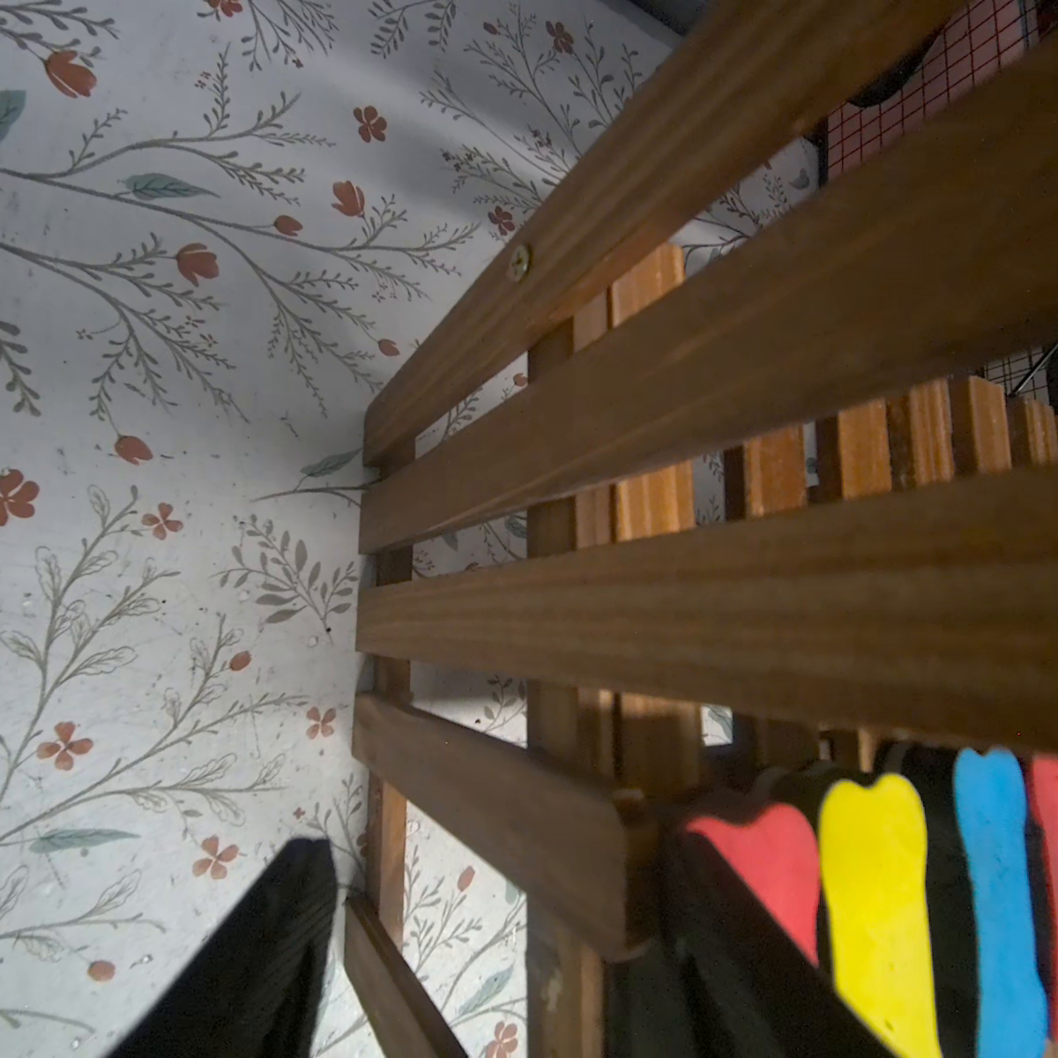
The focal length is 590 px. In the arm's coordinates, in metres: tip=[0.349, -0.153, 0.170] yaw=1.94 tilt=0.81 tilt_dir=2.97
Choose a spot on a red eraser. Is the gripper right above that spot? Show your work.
Red eraser: pixel (763, 861)
Spot straight below the gripper: (299, 744)
Gap right in the image ≈ 0.048 m
Gap up in the image ≈ -0.003 m
Image right, in the arm's axes = (cos(yaw), sin(yaw)) = (cos(1.94), sin(1.94)) = (-0.361, 0.933)
Image up, in the arm's axes = (-sin(yaw), cos(yaw)) = (-0.933, -0.361)
Move = gap right × image right + gap up × image up = 0.048 × (-0.361, 0.933) + (-0.003) × (-0.933, -0.361) = (-0.015, 0.046) m
Goal = tip + move = (0.349, -0.153) + (-0.015, 0.046) = (0.334, -0.107) m
Length of the move = √((-0.015)² + 0.046²) = 0.048 m
Lined up (within 0.02 m)? 0.048 ≥ 0.02, so no
